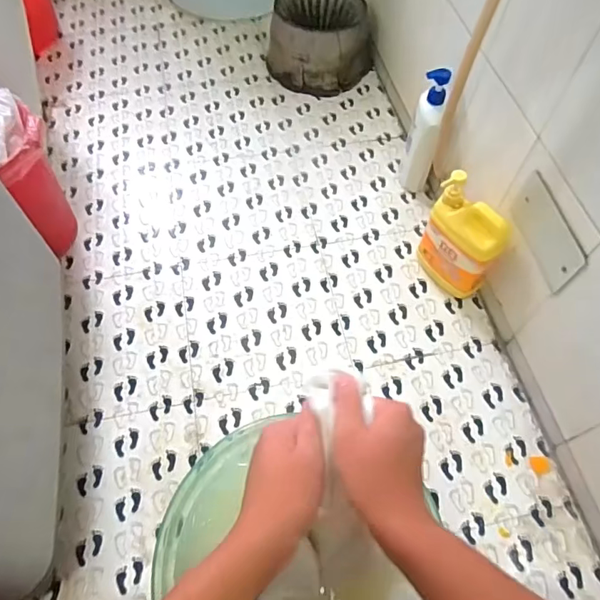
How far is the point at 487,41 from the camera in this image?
2.666 ft

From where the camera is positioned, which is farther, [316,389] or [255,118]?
[255,118]

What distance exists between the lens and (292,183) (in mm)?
1139

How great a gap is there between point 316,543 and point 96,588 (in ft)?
1.515

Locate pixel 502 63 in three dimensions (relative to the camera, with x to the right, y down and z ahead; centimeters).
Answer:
(34.0, -39.6, 79.1)

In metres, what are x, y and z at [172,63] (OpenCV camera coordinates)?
(-0.359, -0.664, 1.340)

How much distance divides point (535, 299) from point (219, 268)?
2.006ft

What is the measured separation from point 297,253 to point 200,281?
213 mm

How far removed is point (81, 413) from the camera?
85.7cm

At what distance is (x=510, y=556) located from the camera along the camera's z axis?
0.757m

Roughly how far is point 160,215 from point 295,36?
22.07 inches

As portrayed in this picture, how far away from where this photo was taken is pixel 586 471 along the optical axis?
0.767 metres

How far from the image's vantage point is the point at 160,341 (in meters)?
0.932

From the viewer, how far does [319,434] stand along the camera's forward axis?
14.91 inches

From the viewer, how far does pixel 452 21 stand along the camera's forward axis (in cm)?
92.6

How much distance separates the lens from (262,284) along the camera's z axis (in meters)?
0.999

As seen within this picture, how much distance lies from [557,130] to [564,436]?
493 mm

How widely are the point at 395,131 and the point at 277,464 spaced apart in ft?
3.452

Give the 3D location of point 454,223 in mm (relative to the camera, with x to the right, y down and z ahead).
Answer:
(276, -136, 848)

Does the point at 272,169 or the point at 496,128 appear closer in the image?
the point at 496,128

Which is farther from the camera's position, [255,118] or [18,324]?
[255,118]

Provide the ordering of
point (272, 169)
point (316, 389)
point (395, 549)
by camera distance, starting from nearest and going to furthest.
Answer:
point (395, 549), point (316, 389), point (272, 169)

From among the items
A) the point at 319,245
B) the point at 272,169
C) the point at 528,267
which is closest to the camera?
the point at 528,267
